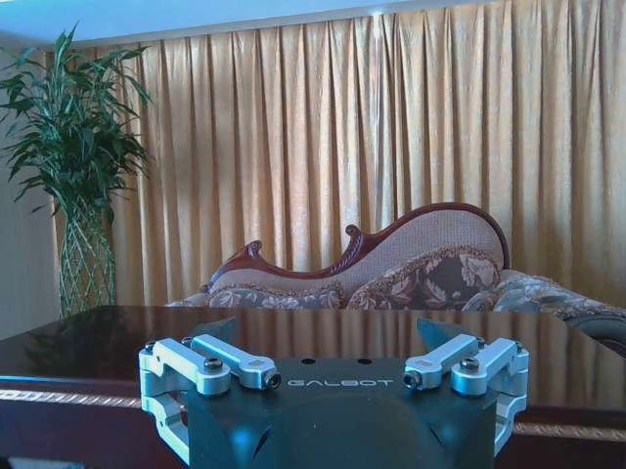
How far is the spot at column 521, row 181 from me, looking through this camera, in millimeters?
2471 millimeters.
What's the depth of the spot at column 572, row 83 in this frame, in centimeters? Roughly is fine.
239 centimeters.
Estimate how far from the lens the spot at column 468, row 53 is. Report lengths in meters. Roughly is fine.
2.49 meters.
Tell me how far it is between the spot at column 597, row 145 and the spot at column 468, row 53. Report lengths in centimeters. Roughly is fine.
100 centimeters.
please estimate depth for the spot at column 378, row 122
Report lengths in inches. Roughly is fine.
101 inches.
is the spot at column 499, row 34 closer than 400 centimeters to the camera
Yep.
